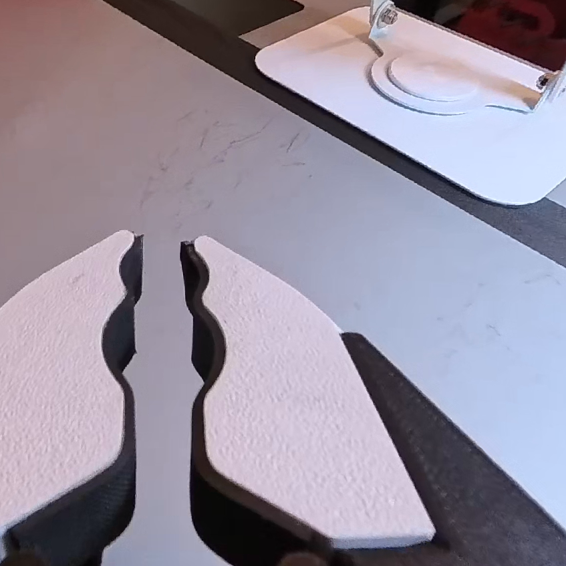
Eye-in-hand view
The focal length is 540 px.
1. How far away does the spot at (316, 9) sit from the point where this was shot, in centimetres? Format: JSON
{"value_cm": 49.6}
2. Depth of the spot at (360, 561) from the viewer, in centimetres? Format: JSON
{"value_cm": 6.5}
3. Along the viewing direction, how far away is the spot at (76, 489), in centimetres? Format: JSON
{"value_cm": 6.4}
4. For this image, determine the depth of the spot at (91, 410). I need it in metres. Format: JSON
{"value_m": 0.075}
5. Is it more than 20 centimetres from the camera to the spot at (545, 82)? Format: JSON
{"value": true}
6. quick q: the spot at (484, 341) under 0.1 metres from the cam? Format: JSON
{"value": false}
